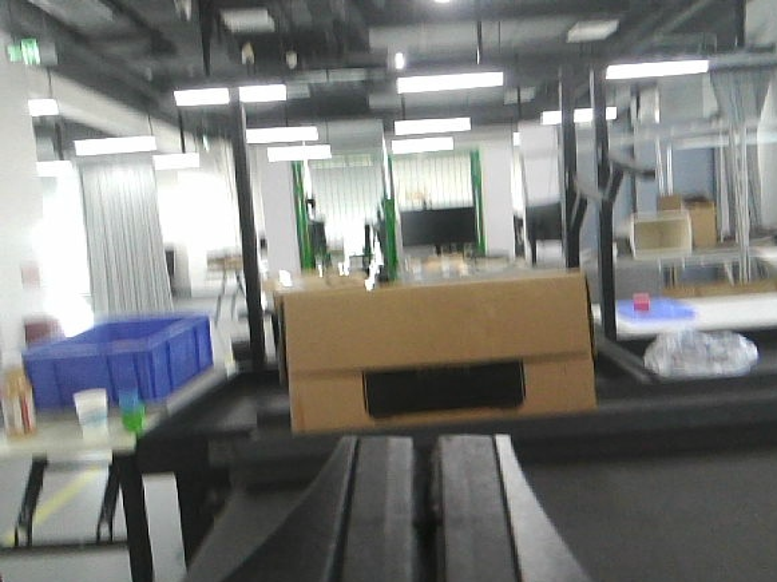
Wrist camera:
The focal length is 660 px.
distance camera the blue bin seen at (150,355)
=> About 151.2 cm.
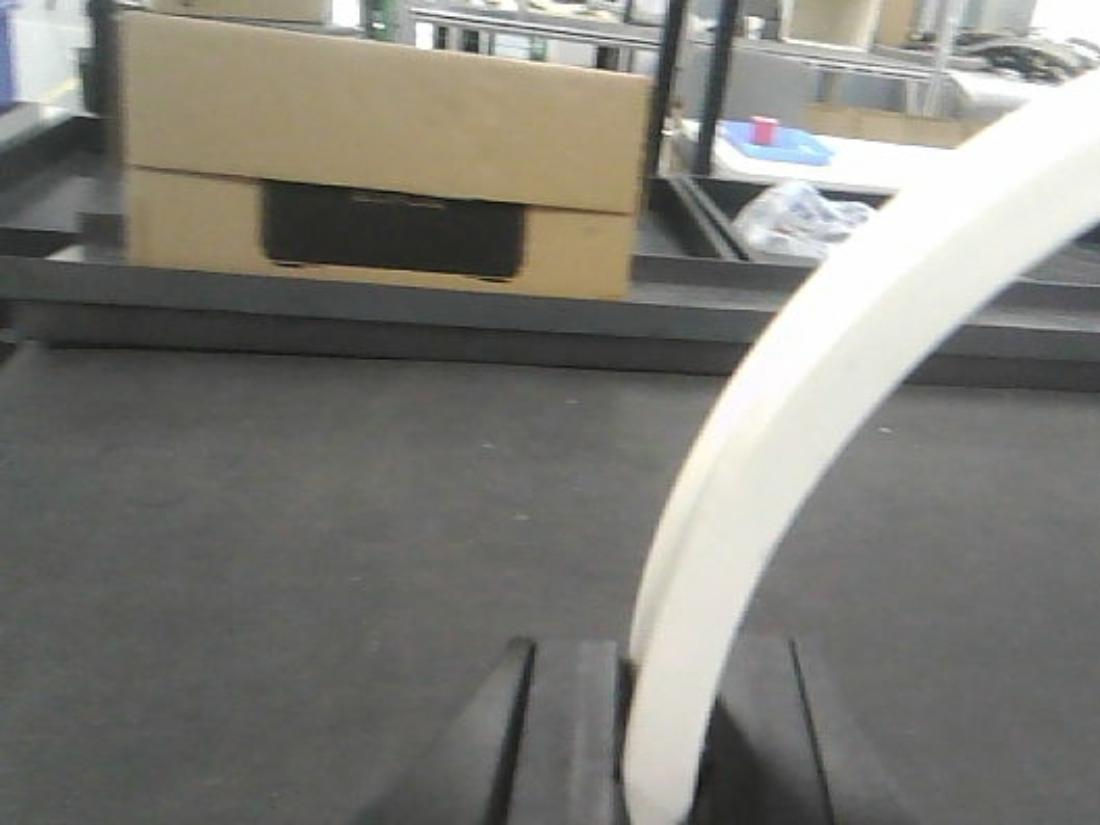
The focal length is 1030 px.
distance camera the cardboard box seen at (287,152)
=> About 91.2 cm.
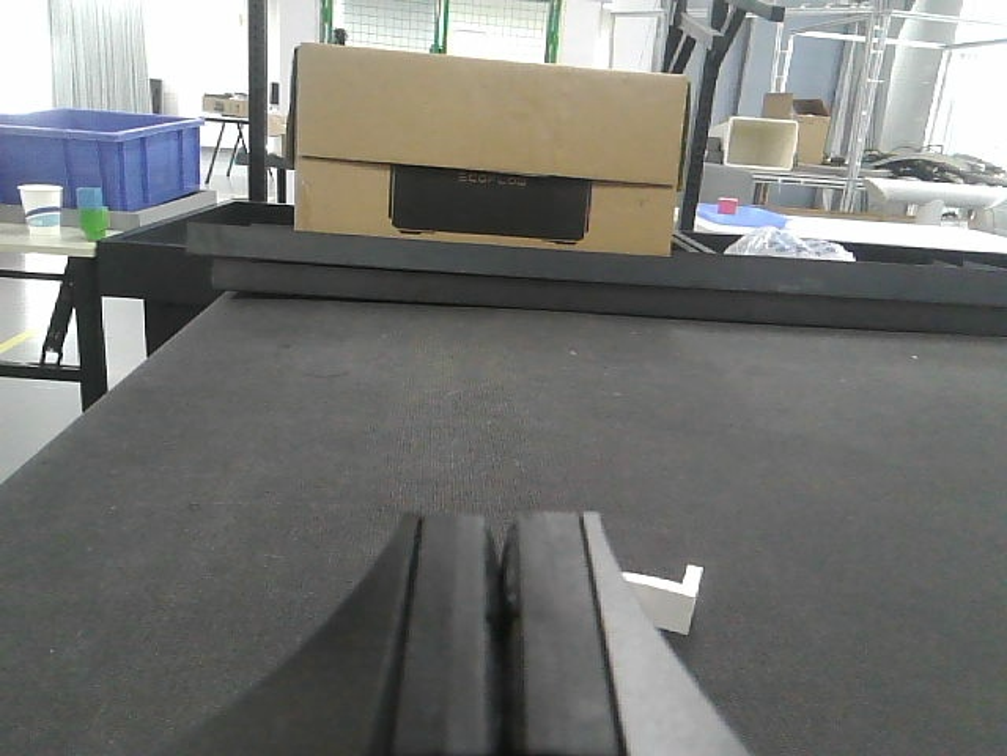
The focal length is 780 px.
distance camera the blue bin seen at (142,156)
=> About 148.2 cm.
